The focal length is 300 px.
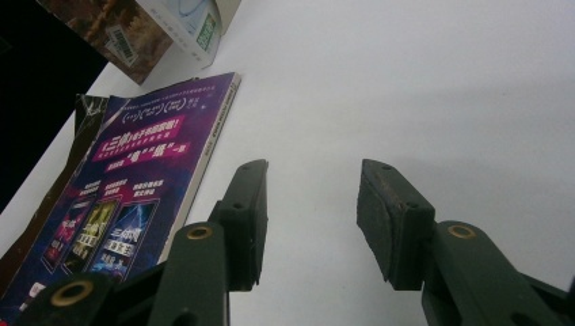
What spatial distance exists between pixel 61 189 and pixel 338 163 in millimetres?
345

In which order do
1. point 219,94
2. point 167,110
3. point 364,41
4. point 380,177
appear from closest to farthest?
point 380,177, point 364,41, point 219,94, point 167,110

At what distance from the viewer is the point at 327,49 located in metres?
0.218

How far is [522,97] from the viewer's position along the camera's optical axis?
0.130m

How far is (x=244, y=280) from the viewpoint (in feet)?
0.251

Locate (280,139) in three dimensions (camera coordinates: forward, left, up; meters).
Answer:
(0.198, 0.005, 0.016)

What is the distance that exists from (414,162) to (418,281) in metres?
0.078

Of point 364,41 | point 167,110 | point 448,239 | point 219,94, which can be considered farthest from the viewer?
point 167,110

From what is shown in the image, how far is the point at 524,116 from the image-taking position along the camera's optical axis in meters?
0.126

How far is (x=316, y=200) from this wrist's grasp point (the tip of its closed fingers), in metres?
0.050

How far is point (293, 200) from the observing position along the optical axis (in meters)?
0.168

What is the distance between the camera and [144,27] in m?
0.335

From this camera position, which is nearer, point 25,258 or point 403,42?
point 403,42

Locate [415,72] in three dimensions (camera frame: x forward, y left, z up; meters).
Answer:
(0.167, -0.073, 0.052)

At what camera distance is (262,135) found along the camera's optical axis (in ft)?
0.686

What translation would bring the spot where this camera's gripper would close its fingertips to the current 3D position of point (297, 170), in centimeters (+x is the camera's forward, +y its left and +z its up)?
(6.5, 0.3, 0.2)

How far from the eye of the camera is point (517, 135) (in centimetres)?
12.4

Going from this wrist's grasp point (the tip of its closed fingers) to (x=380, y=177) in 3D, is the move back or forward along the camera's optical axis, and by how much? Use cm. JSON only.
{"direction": "back", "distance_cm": 2.5}

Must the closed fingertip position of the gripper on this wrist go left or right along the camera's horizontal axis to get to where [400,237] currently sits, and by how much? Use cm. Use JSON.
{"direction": "right", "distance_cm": 1.9}

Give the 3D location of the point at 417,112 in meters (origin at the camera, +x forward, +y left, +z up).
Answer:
(0.154, -0.068, 0.027)

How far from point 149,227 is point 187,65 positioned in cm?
20.3

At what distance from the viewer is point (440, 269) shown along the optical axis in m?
0.065

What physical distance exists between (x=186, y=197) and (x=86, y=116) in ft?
0.880

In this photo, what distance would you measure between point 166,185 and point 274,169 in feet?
0.302

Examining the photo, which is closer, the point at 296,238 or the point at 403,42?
the point at 296,238

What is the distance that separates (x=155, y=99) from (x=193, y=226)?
0.269 meters

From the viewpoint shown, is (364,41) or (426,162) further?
(364,41)
